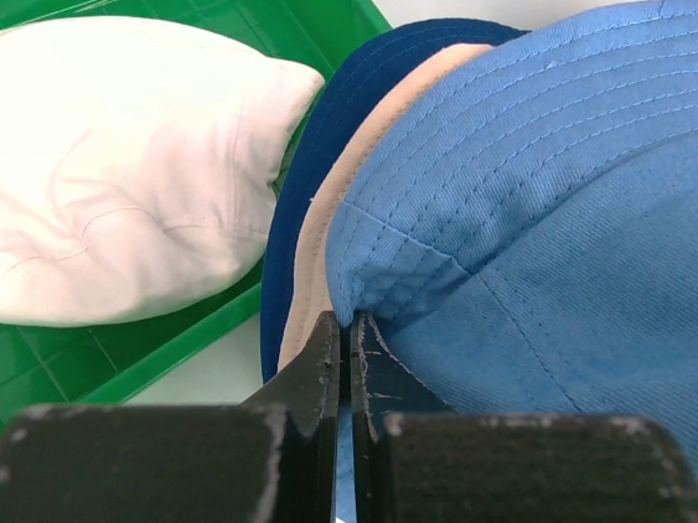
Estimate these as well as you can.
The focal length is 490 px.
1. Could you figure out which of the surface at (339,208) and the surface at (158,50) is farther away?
The surface at (158,50).
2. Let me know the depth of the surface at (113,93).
11.2 inches.
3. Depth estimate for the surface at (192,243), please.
10.1 inches.
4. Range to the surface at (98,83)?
11.2 inches.
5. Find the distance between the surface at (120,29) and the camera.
11.8 inches.
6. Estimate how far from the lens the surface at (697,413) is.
3.6 inches.
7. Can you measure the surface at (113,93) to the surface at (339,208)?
8.7 inches.
